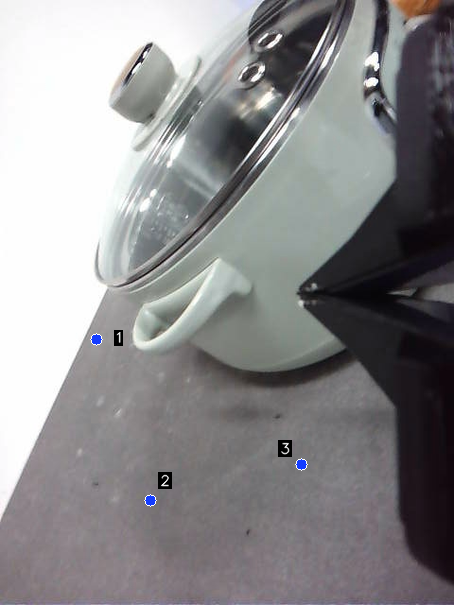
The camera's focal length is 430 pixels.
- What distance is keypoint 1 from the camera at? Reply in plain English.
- The z-distance from the camera to keypoint 1 is 672 millimetres.
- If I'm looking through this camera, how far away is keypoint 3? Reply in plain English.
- The depth of keypoint 3 is 262 millimetres.
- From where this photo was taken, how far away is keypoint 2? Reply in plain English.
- Measured from the camera, keypoint 2 is 361 millimetres away.
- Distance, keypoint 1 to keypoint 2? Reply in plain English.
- The Euclidean distance from keypoint 1 to keypoint 2 measures 357 millimetres.
